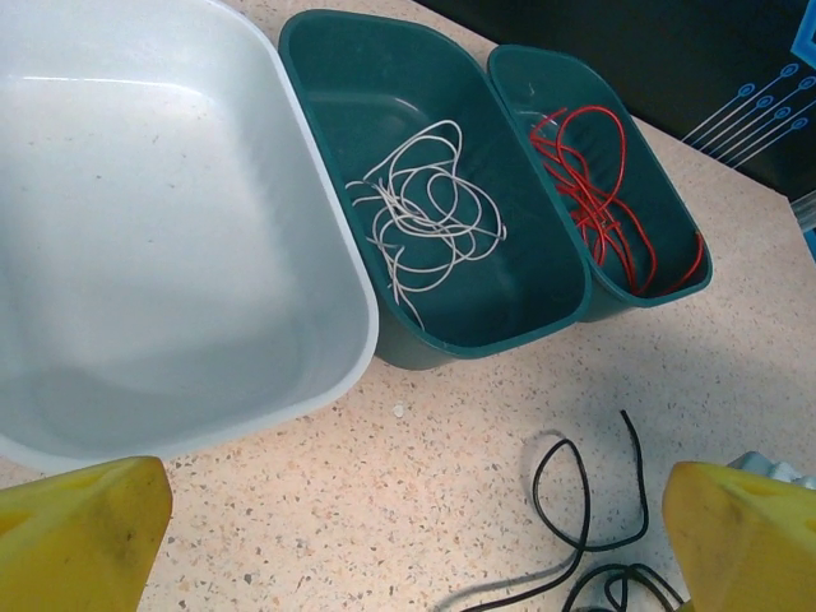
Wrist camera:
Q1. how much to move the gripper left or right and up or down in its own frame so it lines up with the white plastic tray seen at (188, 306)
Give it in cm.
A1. Left: 12.1 cm, down: 4.7 cm

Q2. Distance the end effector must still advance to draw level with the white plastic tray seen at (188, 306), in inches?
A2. 6.5 in

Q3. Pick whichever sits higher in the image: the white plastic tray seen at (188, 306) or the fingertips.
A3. The white plastic tray seen at (188, 306)

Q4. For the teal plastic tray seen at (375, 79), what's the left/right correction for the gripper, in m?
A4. Left: 0.033 m

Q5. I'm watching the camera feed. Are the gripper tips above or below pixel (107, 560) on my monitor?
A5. Above

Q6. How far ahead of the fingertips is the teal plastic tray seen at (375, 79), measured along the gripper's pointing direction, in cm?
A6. 35.2 cm

